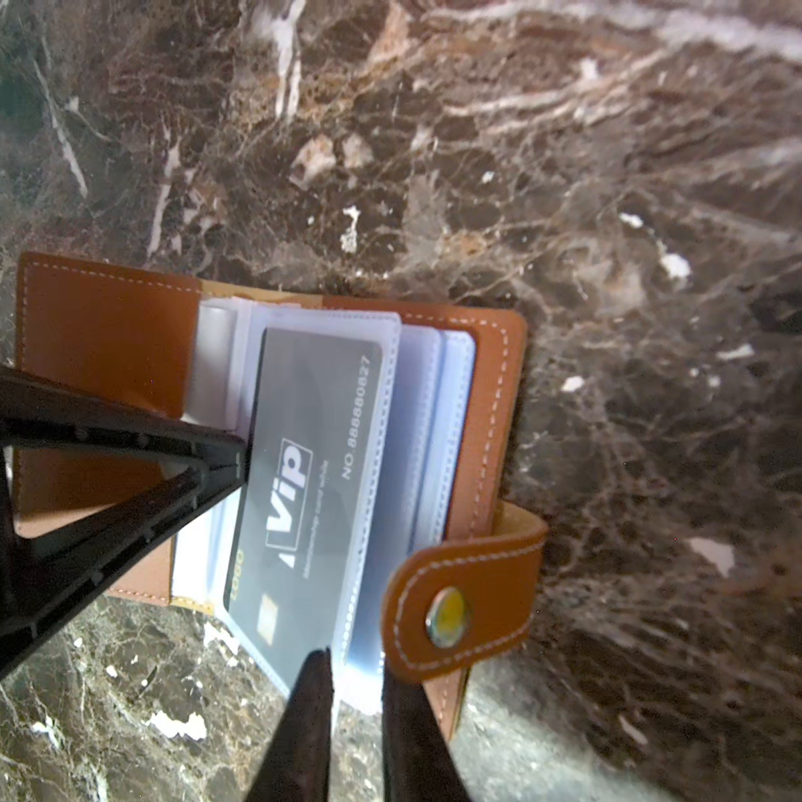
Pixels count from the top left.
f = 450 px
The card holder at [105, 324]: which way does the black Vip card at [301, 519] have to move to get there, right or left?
left
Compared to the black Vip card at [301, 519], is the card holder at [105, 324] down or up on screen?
up
